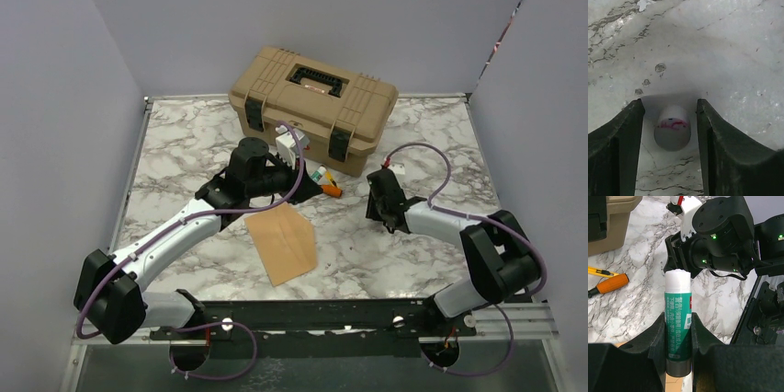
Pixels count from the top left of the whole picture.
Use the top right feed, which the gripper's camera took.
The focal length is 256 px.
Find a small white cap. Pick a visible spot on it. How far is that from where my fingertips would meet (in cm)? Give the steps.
Where the fingertips would meet: at (669, 106), depth ≈ 14.9 cm
Small white cap: at (672, 127), depth ≈ 13.4 cm
Forward = object depth − fingertip depth = 13.4 − 14.9 = -1.5 cm
Right of the fingertips ≈ 0.2 cm
Down from the fingertips ≈ 0.9 cm
Distance = √(forward² + right² + down²) = √((-1.5)² + 0.2² + 0.9²) = 1.8 cm
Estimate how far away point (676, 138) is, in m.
0.14
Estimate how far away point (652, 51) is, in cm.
14.9
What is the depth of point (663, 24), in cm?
14.6
